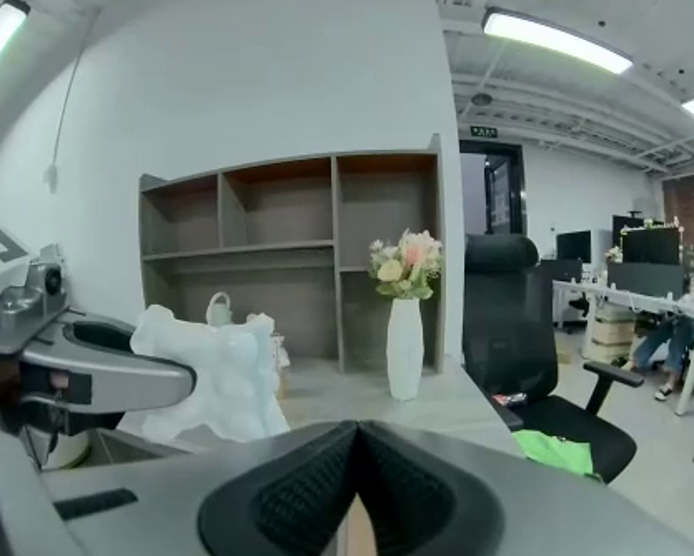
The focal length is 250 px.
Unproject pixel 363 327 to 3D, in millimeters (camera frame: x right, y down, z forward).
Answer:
(49, 145, 725)

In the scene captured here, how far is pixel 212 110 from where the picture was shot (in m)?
0.72

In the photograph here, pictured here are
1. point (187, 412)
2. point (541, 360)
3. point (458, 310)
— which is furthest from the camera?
point (541, 360)

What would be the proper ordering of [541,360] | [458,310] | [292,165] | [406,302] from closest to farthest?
[406,302] < [292,165] < [458,310] < [541,360]

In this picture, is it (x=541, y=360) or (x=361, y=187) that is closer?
(x=361, y=187)

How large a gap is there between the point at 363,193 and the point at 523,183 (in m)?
3.86

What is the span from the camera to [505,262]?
3.138 feet

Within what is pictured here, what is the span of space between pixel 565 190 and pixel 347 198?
171.05 inches

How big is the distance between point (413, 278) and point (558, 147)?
468.4cm

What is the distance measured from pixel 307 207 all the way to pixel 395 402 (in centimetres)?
56.3

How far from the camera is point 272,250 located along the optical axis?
656 millimetres

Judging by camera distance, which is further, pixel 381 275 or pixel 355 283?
pixel 355 283

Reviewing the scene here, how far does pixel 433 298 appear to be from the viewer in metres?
0.61

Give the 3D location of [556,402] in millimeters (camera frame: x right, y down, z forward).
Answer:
(865, 500, 757)

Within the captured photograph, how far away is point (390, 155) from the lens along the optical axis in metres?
0.58

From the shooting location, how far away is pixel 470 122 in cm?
281.1

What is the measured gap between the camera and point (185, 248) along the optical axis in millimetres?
756

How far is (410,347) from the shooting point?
1.506 ft

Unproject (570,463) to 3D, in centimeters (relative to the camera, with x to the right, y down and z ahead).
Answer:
(61.6, 50.4, 42.7)

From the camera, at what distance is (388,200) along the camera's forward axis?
27.24 inches

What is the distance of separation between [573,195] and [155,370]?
4931mm

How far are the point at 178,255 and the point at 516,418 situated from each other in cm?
98.4

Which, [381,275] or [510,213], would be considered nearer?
[381,275]
